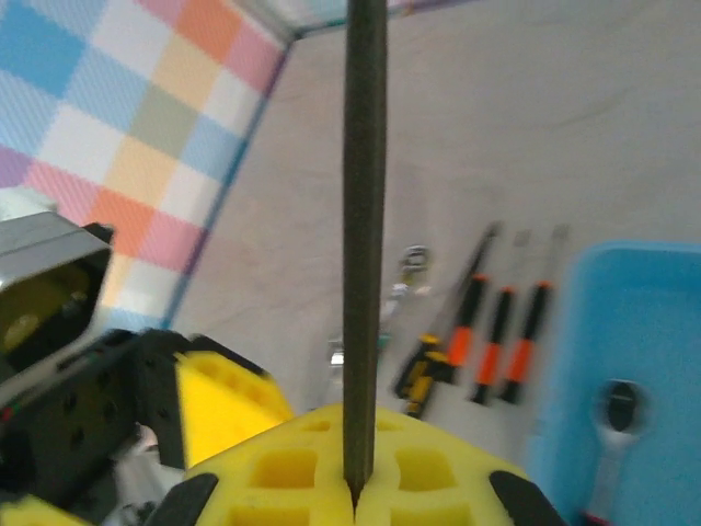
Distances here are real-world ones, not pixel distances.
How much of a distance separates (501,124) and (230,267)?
41.4 cm

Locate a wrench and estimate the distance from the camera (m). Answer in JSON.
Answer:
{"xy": [616, 411], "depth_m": 0.266}

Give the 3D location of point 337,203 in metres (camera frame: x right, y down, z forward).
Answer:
(-0.009, -0.074, 0.523)

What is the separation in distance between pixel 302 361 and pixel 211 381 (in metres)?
0.308

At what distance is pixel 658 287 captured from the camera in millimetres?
276

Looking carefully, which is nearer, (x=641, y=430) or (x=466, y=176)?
(x=641, y=430)

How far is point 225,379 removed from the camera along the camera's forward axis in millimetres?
180

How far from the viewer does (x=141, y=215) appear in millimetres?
691

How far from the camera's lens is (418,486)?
7.0 cm

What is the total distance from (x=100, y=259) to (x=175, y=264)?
0.649 metres

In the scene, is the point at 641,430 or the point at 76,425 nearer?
the point at 76,425

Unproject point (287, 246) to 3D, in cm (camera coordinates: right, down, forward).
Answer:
(-7.6, -2.4, 56.2)

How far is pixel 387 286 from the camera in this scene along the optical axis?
434 millimetres

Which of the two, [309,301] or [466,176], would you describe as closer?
[466,176]

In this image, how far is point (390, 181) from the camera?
1.564ft

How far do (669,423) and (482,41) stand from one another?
39.0 cm

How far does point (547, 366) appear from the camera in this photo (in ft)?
1.031

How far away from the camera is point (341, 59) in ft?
2.024
